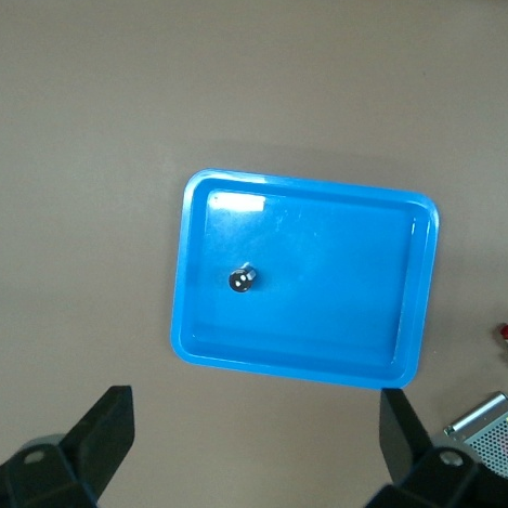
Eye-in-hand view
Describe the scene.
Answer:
A shallow blue rectangular tray sits on a plain beige-grey surface with a small black and silver object in it. Two black gripper fingers show at the bottom, and a metal object with a perforated face is partly visible at the lower right. A bit of something red is at the right edge.
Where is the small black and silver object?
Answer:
It is inside the blue tray, left of the tray's center.
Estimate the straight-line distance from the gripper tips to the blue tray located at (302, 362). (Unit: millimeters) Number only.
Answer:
425
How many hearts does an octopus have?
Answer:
Three hearts.
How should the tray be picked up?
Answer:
Grip it by the rim and keep it level so the small object inside doesn't slide.
